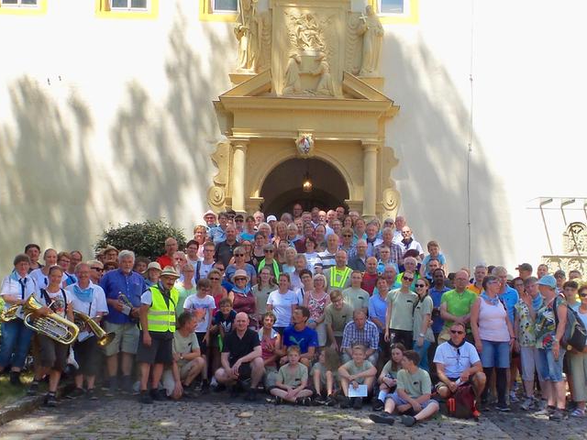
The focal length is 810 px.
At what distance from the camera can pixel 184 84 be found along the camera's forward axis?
14474 mm

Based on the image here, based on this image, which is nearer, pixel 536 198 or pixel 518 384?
pixel 518 384

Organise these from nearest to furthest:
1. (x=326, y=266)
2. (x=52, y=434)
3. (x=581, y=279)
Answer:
1. (x=52, y=434)
2. (x=326, y=266)
3. (x=581, y=279)

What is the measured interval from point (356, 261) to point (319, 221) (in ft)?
6.33

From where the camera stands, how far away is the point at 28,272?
9.13 meters

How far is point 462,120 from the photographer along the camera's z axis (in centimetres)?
1447

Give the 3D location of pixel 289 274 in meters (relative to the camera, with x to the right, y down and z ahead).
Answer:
(-0.05, 0.68, 10.06)

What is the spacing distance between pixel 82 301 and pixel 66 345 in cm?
60

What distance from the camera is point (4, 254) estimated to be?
47.1 ft

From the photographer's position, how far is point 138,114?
14.4 metres

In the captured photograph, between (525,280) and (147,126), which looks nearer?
(525,280)

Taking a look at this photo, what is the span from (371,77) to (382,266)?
15.7ft

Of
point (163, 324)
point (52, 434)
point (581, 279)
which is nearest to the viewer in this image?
point (52, 434)

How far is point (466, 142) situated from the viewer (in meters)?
14.4

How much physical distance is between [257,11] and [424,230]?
489 cm

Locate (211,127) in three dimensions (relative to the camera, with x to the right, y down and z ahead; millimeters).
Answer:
(-1465, -1647, 14490)

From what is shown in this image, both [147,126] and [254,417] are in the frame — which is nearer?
[254,417]

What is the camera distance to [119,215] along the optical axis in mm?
14353

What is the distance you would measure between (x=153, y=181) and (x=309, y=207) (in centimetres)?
682

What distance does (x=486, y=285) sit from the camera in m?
9.18

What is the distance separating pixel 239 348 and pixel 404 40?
752cm

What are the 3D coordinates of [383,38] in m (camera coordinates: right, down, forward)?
(1.62, -3.25, 14.47)

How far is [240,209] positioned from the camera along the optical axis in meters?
14.1
